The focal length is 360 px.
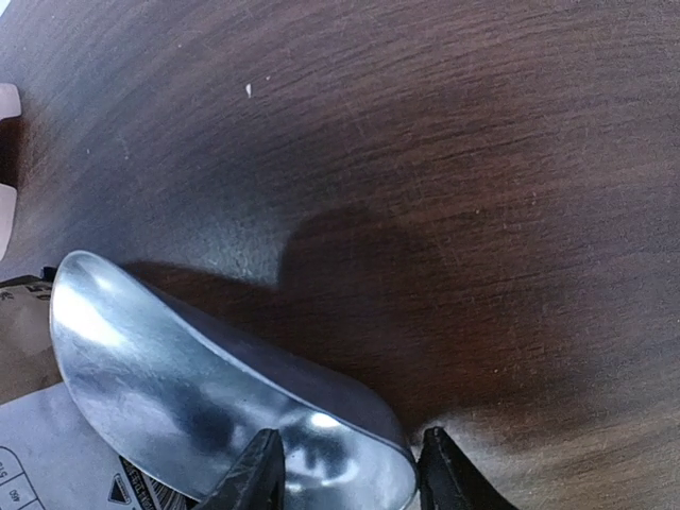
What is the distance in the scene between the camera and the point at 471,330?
101 mm

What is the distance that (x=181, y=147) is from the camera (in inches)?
5.13

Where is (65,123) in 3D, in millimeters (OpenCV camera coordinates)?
(-168, -77, 162)

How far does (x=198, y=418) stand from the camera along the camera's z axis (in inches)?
3.36

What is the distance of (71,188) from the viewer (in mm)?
160

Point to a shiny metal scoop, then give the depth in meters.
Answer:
[171, 372], 0.082 meters

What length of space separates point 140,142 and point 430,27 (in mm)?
127

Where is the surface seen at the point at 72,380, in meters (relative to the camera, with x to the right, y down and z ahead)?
(-0.071, 0.033, 0.071)

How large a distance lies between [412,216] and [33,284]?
0.697ft

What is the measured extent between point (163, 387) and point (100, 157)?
0.432ft

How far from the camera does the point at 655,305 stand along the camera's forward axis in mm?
82

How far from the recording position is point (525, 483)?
9.8 centimetres

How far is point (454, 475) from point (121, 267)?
0.518 ft

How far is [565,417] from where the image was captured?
0.304 feet

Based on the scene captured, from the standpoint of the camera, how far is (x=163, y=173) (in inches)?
5.28

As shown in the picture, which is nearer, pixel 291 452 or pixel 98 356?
pixel 98 356

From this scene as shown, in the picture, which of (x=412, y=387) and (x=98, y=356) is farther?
(x=412, y=387)
